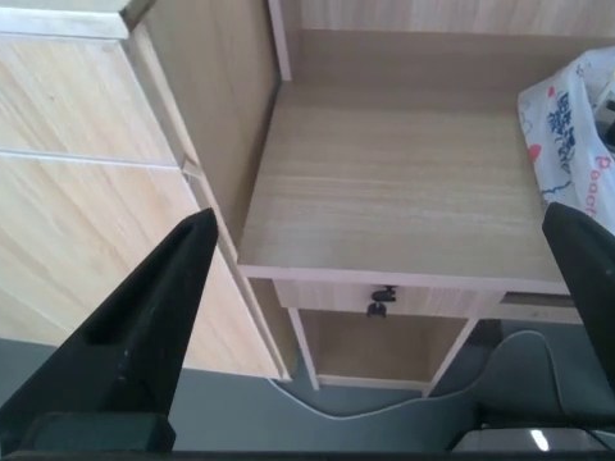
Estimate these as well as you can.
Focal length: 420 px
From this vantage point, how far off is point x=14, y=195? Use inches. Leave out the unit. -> 19.7
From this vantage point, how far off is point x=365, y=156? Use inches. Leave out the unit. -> 21.4
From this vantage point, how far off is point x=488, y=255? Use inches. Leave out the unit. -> 17.7
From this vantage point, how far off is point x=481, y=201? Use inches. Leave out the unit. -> 19.4
